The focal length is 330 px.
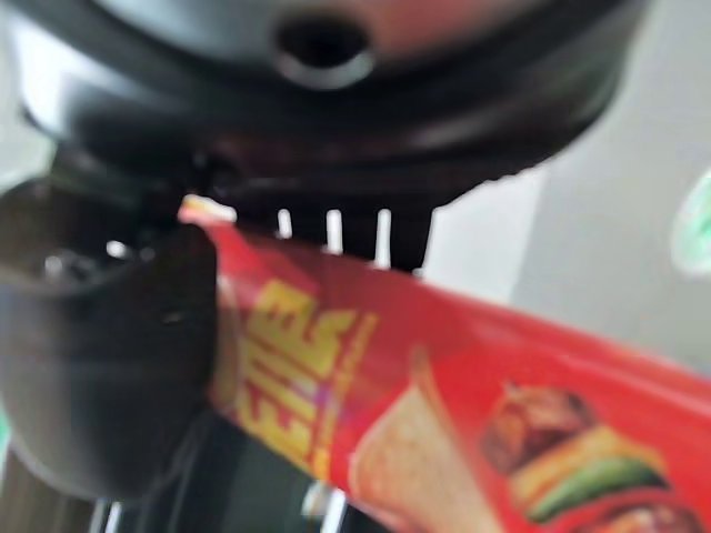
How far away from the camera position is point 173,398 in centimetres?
6.7

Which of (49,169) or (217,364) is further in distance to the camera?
(217,364)

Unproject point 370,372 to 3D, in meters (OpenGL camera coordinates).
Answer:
(0.003, -0.020, -0.072)

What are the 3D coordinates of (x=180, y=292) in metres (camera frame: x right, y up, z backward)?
(-0.032, -0.003, -0.062)

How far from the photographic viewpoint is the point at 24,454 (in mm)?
66

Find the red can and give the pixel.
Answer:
(443, 400)

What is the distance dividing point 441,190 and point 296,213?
5.4 centimetres

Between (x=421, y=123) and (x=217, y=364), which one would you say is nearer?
(x=421, y=123)

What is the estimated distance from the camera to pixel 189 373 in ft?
0.23

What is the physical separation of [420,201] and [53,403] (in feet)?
0.28

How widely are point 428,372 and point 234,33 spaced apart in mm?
63

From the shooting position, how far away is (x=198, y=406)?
0.07m

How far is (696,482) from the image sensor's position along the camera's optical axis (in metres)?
0.05

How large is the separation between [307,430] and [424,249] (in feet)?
0.21

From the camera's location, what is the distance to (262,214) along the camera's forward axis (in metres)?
0.11

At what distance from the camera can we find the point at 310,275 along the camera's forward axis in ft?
0.28

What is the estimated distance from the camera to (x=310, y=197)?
0.299 ft
